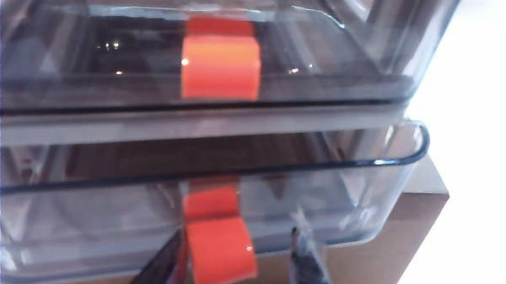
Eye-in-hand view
(1) Tell the distance of the fingers tips to the bottom drawer near [96, 215].
Solution: 5.5 cm
